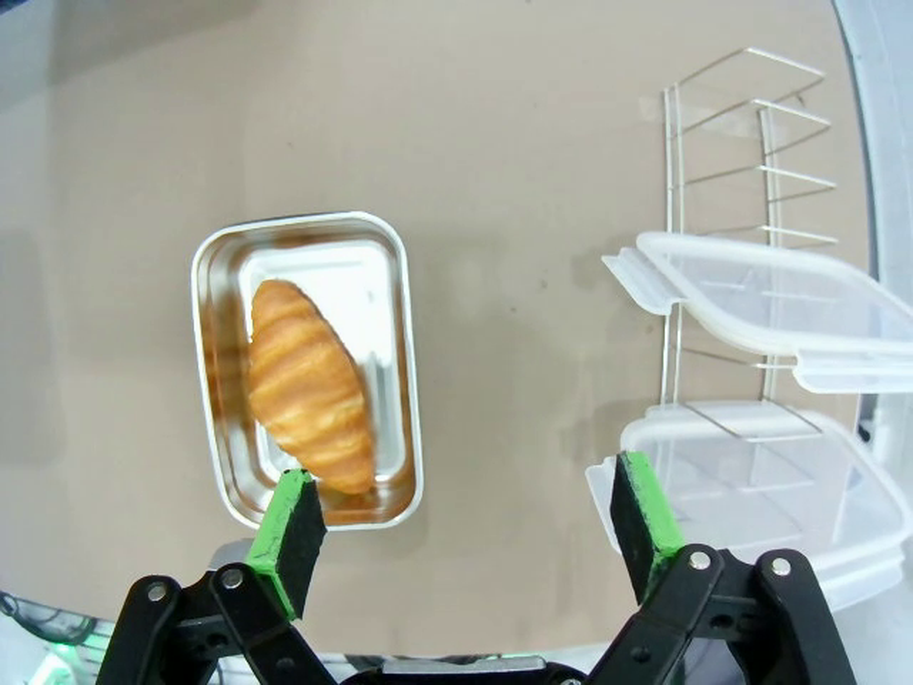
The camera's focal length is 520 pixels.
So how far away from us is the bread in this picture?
approximately 29.6 cm
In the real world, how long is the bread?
approximately 13.6 cm
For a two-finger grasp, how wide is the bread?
approximately 6.8 cm
